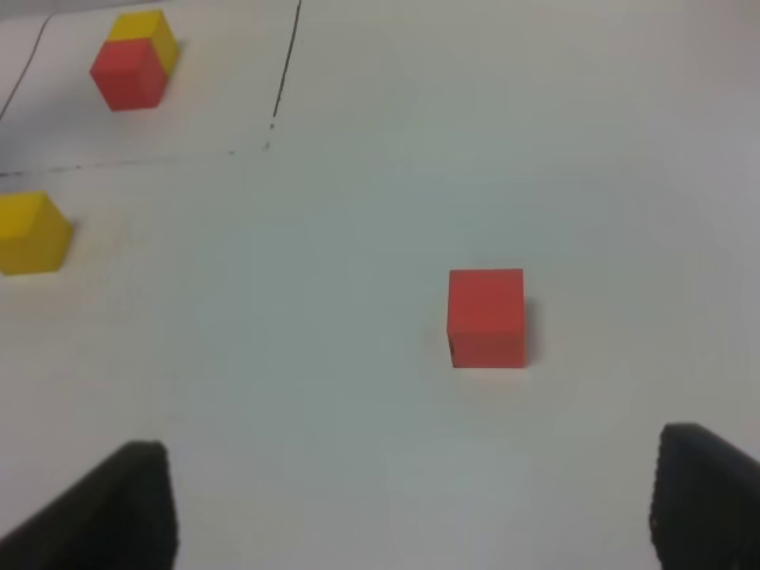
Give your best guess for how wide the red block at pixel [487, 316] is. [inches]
Looks like 1.6 inches.
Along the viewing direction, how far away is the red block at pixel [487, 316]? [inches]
14.8 inches.
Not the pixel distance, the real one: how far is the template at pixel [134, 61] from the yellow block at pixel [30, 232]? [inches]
It comes to 6.9 inches.
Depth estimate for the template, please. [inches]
The camera is 22.5 inches from the template.
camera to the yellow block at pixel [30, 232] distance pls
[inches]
18.6 inches from the camera.
